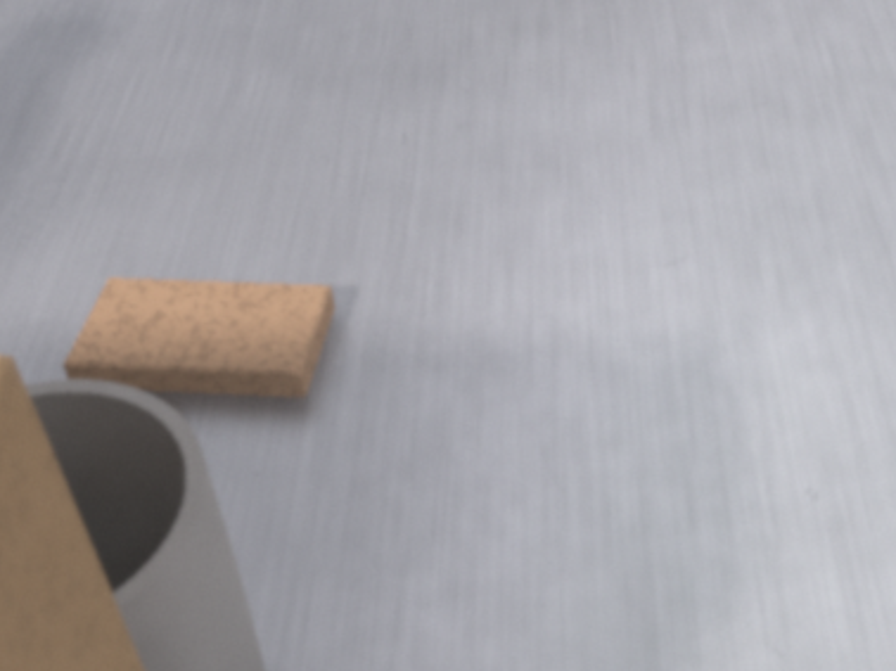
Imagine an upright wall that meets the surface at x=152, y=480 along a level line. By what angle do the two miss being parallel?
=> 0°
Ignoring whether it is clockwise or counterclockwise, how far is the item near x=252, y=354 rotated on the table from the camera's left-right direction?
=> 9°
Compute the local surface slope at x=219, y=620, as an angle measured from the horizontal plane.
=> 90°
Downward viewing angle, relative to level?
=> 42°
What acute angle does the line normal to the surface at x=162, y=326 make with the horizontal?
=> 90°
